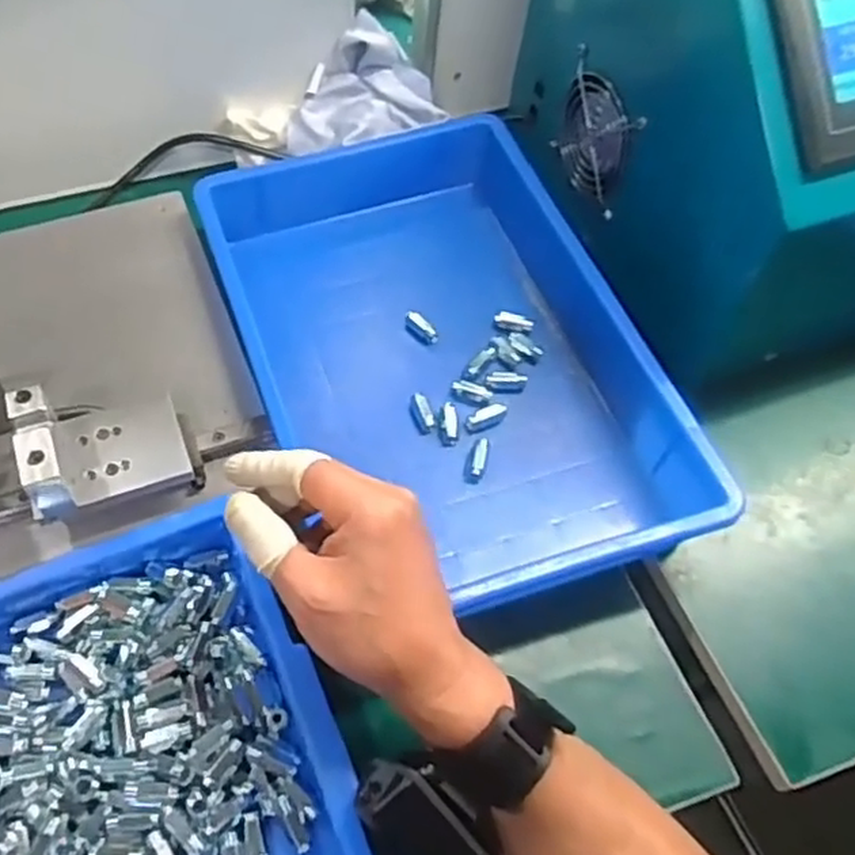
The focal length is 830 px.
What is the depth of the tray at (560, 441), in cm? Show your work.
Edges: (303, 157), (578, 579)
Real size ≈ 34.8 cm
Size in pixels = √((578 - 303)² + (579 - 157)²) = 504 px
Distance = focal length × real size / size in pixels = 830 × 34.8 / 504 = 57.3 cm
